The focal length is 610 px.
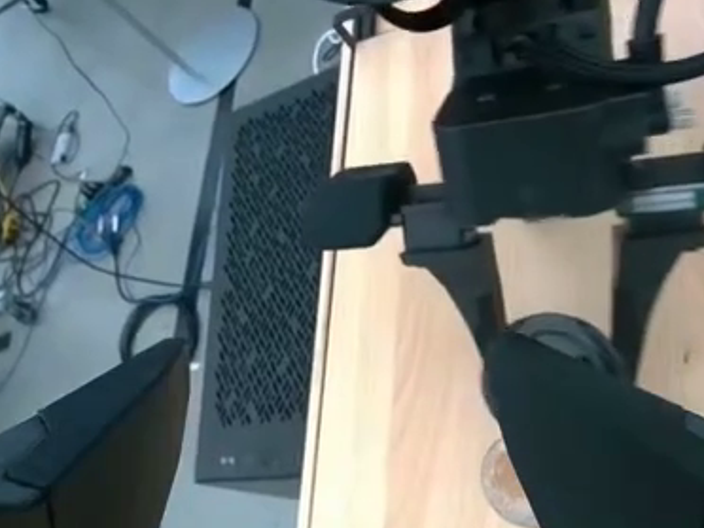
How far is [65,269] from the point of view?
6.751 feet

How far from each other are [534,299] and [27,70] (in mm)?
3158

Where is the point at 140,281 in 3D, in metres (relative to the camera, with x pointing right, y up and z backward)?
(-0.650, -0.052, -1.834)

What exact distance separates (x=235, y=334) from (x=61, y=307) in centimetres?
142.6

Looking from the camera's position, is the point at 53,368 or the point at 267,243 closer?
the point at 267,243

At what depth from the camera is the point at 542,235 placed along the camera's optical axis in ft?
1.18

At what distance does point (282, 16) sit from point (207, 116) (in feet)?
1.35

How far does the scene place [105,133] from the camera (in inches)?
89.11

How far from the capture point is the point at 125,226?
6.480 feet

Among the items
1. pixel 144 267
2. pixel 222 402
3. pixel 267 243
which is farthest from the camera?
pixel 144 267

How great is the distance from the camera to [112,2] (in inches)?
70.08

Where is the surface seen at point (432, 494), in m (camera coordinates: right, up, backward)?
(0.042, -0.124, -0.335)

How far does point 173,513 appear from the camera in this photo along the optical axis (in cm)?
146.4

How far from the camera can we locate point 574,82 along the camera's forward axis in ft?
0.61

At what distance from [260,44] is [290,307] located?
4.725 ft

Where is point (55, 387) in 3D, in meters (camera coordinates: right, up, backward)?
(-0.932, -0.387, -1.847)

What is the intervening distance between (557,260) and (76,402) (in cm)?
31.3

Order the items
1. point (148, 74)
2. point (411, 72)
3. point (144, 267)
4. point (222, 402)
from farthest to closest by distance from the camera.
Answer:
point (148, 74), point (144, 267), point (222, 402), point (411, 72)

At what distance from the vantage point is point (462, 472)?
33.1 centimetres

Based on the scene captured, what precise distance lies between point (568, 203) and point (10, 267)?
8.085 ft

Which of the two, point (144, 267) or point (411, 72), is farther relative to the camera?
point (144, 267)

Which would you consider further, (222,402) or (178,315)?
(178,315)

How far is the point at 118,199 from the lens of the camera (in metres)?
2.01
